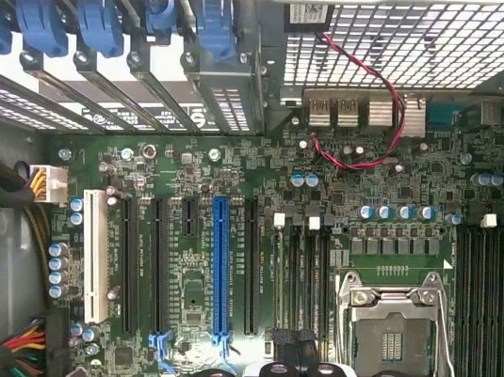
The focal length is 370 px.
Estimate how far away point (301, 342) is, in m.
0.145
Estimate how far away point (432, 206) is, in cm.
25.5
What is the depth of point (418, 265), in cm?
25.6
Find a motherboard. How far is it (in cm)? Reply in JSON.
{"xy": [209, 244], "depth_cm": 25.3}
